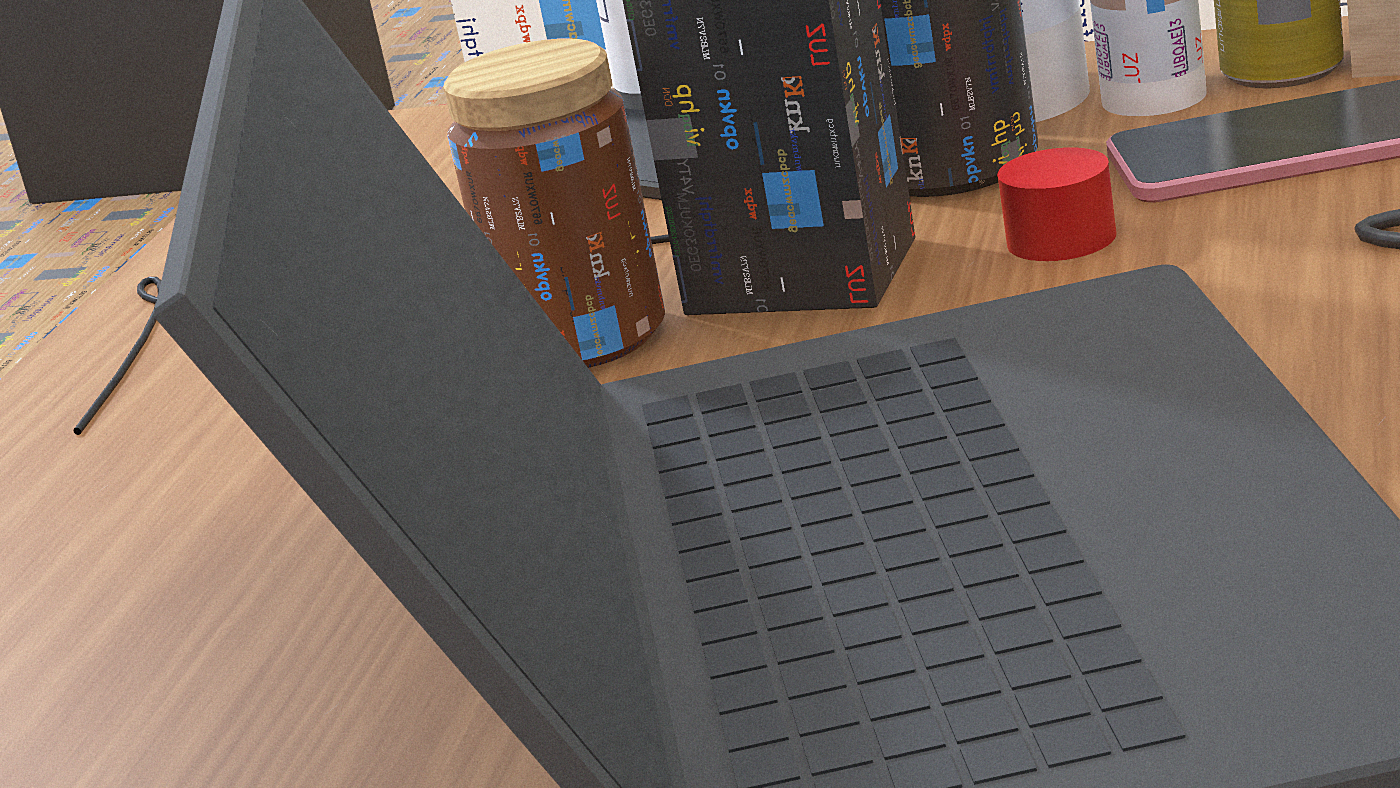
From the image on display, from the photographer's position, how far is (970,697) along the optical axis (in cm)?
63.7

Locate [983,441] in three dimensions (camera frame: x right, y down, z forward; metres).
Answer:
(0.090, 0.015, 0.768)

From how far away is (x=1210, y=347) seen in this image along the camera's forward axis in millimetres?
803

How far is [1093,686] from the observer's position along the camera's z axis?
63.1 cm

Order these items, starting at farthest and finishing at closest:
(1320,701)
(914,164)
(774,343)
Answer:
(914,164) > (774,343) > (1320,701)

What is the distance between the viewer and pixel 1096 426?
766 millimetres

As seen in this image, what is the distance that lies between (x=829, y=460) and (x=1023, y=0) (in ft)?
1.123

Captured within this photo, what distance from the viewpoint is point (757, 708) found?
652 millimetres

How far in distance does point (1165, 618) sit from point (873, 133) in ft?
1.007

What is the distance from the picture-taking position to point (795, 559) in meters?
0.723

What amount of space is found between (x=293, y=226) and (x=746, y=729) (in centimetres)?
17.6

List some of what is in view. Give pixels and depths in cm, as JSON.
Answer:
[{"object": "jar", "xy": [558, 188], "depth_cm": 87.4}]

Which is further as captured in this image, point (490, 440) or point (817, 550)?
point (817, 550)

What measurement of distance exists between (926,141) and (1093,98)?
0.126 meters

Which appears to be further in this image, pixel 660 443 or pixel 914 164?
pixel 914 164

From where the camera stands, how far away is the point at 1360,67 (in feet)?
3.421

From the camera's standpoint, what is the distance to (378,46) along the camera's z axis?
3.788 meters

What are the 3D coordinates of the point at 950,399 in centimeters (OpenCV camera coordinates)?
(8.2, 0.2, 80.0)
